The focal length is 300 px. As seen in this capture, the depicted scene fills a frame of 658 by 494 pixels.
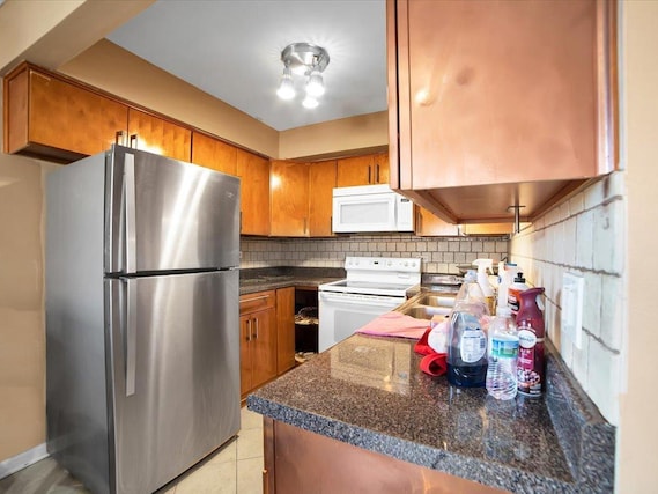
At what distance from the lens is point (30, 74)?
151 centimetres

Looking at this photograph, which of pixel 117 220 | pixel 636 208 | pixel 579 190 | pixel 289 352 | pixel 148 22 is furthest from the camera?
pixel 289 352

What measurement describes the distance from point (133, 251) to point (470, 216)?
5.11 ft

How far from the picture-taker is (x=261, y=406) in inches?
26.5

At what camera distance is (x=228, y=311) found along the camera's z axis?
1.91 metres

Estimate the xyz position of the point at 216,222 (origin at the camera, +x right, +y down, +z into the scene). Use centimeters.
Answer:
(-68, -15, 183)

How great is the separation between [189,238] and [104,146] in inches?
30.7

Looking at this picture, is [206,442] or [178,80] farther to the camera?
[178,80]

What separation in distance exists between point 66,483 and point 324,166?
2882 millimetres

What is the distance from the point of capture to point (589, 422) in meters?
0.42

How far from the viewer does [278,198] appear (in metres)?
3.09

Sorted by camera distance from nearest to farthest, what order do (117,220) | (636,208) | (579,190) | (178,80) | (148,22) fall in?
(636,208) < (579,190) < (117,220) < (148,22) < (178,80)

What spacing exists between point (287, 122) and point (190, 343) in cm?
224

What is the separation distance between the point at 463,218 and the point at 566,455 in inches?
44.8

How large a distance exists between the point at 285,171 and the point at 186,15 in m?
1.61

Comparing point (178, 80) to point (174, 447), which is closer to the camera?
point (174, 447)

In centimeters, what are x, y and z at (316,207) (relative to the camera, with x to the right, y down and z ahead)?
(-13, -41, 315)

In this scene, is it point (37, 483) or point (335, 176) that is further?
point (335, 176)

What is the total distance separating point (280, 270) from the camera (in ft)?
12.1

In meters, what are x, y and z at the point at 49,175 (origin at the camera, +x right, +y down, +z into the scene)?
(-1.61, -0.41, 1.76)

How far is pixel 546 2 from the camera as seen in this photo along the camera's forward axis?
46 centimetres

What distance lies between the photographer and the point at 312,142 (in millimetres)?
3081

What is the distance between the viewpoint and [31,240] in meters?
1.75
